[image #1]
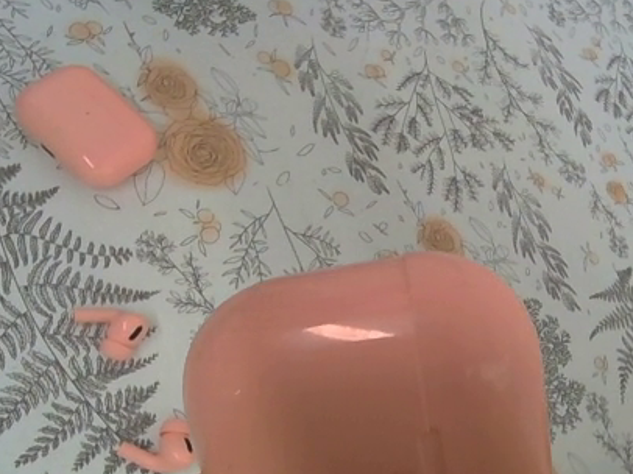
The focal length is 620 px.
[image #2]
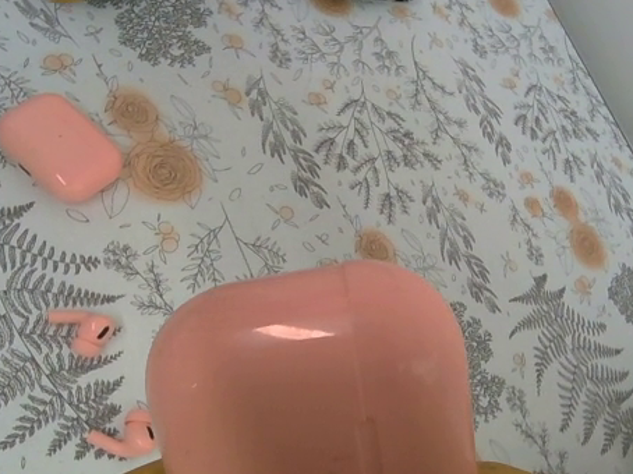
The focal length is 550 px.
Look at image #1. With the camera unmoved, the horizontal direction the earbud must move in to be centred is right.
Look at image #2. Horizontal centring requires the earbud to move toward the right.
